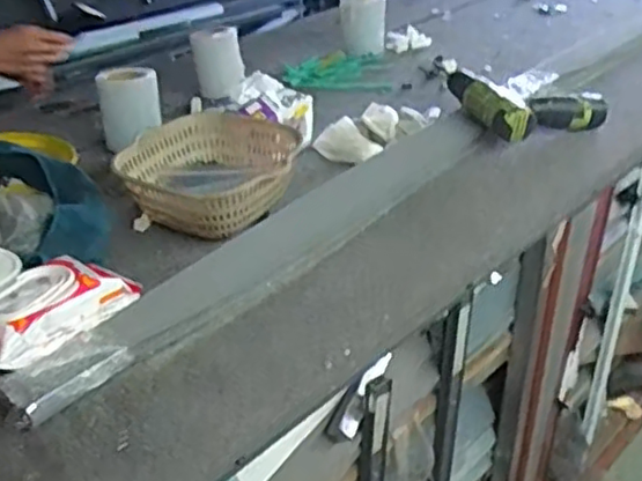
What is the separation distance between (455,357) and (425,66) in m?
0.655

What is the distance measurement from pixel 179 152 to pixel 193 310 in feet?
0.993

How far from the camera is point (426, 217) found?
91.9 cm

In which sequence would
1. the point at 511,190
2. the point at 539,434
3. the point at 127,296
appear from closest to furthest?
1. the point at 127,296
2. the point at 511,190
3. the point at 539,434

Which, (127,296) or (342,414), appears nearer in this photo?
(127,296)

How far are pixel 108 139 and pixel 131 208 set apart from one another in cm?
23.3

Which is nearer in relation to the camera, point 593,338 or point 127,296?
point 127,296

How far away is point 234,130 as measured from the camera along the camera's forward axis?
1.018 metres

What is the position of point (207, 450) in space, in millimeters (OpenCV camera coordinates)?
(-91, 168, 607)

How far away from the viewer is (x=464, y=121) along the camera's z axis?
1132mm

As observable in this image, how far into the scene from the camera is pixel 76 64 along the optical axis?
2.031 meters

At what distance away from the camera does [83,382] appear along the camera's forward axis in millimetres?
659

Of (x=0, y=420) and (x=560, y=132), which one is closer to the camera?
(x=0, y=420)

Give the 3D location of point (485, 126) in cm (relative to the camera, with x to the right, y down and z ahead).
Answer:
(23.5, -16.3, 110.4)

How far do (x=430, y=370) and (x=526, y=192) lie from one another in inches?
10.03

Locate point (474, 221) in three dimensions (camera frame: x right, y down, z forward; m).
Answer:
(0.181, -0.022, 0.906)

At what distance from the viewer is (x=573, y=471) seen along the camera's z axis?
1531mm

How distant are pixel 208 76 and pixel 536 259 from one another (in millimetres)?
666

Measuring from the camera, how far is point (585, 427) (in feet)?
5.071

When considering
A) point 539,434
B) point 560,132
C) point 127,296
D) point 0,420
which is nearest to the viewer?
point 0,420

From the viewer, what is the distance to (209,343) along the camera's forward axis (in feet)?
2.408

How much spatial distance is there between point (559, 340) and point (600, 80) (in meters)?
0.452

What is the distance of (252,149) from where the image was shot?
3.321 ft
